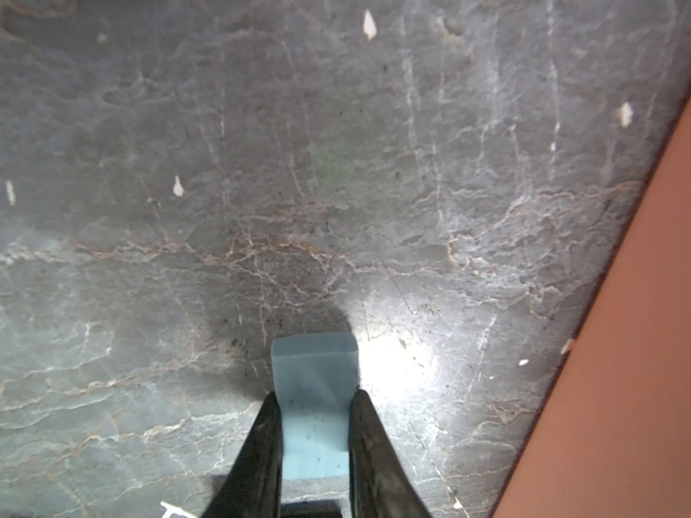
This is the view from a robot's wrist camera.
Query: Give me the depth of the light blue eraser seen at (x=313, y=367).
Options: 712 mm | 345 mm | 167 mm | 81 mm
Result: 81 mm
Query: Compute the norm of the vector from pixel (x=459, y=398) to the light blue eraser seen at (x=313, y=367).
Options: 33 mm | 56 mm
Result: 56 mm
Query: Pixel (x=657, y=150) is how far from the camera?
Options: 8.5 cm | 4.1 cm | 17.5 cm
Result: 8.5 cm
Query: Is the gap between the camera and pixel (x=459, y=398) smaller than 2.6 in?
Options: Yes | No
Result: No
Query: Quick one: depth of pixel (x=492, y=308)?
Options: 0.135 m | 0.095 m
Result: 0.095 m
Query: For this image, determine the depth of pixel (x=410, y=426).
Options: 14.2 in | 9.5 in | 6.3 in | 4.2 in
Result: 4.2 in
